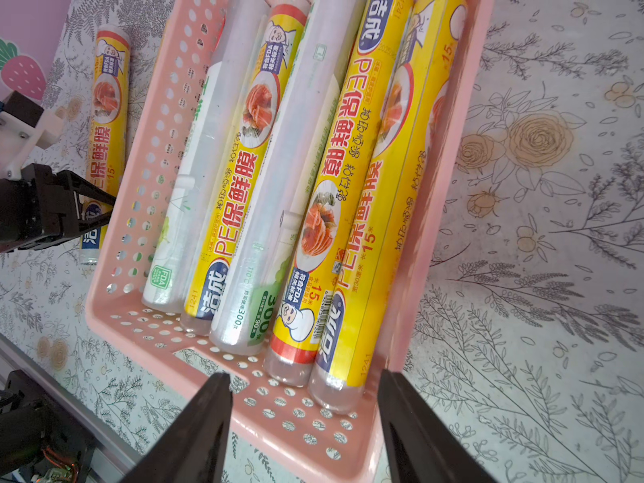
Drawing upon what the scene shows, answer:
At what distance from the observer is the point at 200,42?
0.264 metres

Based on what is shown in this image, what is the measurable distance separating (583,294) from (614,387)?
0.053 m

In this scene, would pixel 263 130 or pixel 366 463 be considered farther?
pixel 263 130

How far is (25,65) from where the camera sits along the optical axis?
44.4cm

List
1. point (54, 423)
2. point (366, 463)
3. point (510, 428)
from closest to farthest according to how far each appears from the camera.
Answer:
point (366, 463) → point (510, 428) → point (54, 423)

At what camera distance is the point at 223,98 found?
0.838 feet

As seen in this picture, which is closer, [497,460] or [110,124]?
[497,460]

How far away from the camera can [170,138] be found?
26.1cm

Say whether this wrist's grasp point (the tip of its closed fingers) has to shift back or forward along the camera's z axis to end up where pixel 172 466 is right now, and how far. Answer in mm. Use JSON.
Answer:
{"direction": "back", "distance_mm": 38}

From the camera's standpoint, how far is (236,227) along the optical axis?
245 mm

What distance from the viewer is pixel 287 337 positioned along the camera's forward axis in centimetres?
21.1

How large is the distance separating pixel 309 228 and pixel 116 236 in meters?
0.179

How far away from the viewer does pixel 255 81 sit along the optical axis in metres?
0.247

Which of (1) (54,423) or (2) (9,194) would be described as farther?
(1) (54,423)

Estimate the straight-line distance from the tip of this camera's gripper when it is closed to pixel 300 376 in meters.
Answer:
0.124

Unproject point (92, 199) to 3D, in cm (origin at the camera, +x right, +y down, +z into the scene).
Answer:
(-26.8, -4.6, 29.5)

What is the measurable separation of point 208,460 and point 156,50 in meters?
0.473

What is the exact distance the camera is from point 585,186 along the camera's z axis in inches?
7.82

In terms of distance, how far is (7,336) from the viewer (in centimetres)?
39.5

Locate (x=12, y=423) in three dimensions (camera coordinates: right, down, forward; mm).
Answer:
(-369, 202, 298)

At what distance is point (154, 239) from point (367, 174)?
22.3cm

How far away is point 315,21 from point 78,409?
490mm

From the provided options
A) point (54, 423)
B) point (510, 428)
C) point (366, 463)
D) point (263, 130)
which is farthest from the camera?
point (54, 423)

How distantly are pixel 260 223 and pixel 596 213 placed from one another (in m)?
0.236

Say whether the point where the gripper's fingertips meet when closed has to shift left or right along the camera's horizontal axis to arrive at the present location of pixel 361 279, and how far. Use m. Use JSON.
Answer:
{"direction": "right", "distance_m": 0.034}

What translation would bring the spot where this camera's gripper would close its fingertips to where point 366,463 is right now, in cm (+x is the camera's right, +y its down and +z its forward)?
(3.0, 6.2, 5.4)

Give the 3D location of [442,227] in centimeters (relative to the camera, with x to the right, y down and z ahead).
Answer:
(9.5, -1.1, 22.3)
